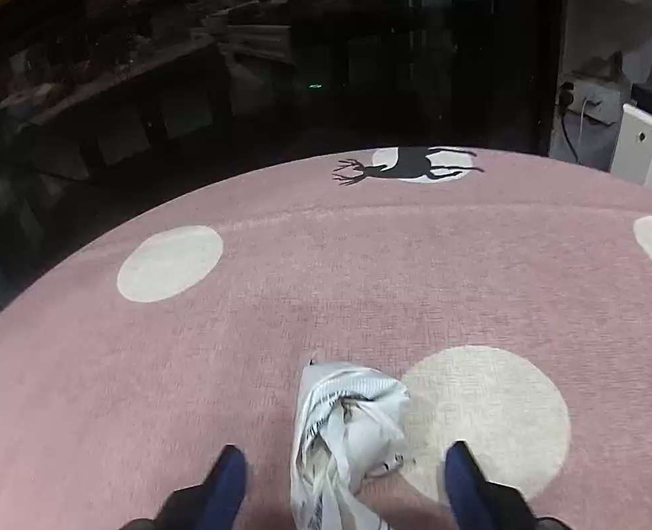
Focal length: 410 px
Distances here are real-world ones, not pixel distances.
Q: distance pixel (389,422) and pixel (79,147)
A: 105.7 cm
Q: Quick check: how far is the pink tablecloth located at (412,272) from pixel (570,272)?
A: 8.5 cm
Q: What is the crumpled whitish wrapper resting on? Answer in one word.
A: Tablecloth
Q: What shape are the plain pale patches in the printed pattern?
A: Round or oval
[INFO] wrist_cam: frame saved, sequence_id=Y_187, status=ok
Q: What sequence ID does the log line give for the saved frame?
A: Y_187
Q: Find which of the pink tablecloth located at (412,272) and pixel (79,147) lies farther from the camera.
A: pixel (79,147)
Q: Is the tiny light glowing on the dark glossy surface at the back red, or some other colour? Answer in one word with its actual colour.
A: Green
